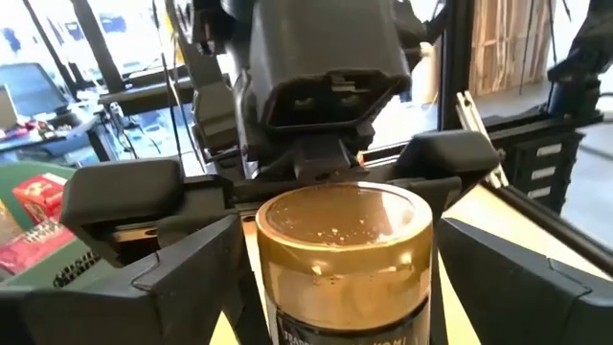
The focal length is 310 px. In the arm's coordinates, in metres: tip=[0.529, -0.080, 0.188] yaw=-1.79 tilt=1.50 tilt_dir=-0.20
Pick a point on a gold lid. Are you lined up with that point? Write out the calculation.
Gold lid: pixel (342, 225)
Going straight down, the gripper lands at: (338, 229)
Error right in the picture ≈ 0.002 m
Error up in the picture ≈ -0.017 m
Picture right, in the arm's axes = (cos(yaw), sin(yaw)) = (cos(-1.79), sin(-1.79)) = (-0.217, -0.976)
Picture up, in the arm's axes = (-sin(yaw), cos(yaw)) = (0.976, -0.217)
Move = error right × picture right + error up × picture up = 0.002 × (-0.217, -0.976) + (-0.017) × (0.976, -0.217) = (-0.017, 0.002) m
Goal = tip + move = (0.529, -0.080) + (-0.017, 0.002) = (0.512, -0.078) m
Distance to move = √((-0.017)² + 0.002²) = 0.017 m
Lined up (within 0.02 m)? 0.017 < 0.02, so yes
